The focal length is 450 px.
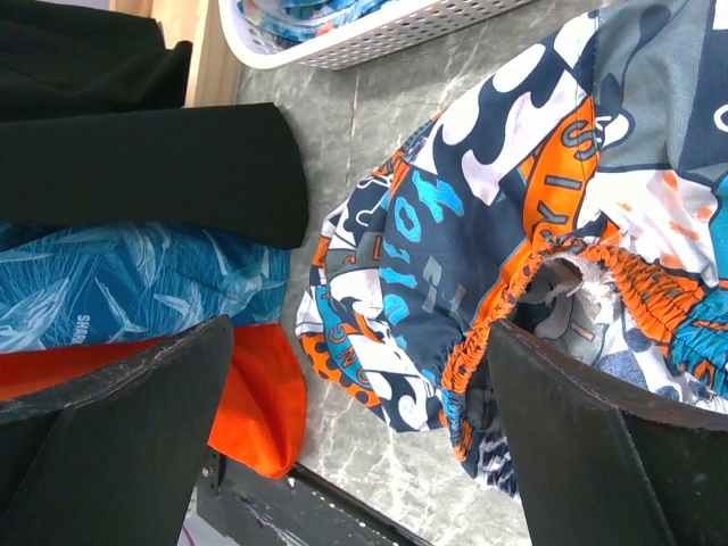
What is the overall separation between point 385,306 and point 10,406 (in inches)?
7.88

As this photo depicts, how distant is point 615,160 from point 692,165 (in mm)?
41

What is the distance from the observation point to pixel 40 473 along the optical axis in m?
0.07

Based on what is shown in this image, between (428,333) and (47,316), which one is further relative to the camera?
(47,316)

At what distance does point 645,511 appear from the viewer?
0.06 metres

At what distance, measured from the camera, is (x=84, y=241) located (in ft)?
1.14

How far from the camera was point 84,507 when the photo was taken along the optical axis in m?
0.07

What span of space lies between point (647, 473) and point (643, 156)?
17.8 centimetres

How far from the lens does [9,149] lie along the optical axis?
0.917ft

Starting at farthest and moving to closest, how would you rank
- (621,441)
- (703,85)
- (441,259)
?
(441,259) > (703,85) > (621,441)

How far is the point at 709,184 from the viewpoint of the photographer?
16.4 cm

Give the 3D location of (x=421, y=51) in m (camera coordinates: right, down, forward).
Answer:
(0.039, -0.178, 0.362)

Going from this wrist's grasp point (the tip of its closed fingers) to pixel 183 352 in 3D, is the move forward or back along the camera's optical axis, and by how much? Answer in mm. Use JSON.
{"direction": "back", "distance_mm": 37}

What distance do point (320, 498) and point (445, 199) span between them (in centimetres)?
35.9

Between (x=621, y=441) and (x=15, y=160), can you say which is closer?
(x=621, y=441)

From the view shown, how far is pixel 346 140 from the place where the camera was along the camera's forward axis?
0.41 m

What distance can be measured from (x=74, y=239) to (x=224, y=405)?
19.4 cm

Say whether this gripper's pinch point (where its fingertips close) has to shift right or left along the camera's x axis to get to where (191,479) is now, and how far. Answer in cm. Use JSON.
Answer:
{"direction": "left", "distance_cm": 4.2}

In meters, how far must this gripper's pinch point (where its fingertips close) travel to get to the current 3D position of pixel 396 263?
0.11

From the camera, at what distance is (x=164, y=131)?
1.162ft

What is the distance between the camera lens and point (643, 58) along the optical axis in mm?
190

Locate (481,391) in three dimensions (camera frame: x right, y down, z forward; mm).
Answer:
(64, 71, 261)

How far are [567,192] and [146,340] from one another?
0.35 m

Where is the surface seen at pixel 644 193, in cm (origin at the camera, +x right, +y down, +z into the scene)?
(11.9, -3.4, 19.5)

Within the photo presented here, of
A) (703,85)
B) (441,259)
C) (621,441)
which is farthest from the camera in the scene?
(441,259)

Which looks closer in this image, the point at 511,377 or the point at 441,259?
the point at 511,377

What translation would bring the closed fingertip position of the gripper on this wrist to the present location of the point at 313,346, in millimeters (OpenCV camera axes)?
(-50, 52, 265)
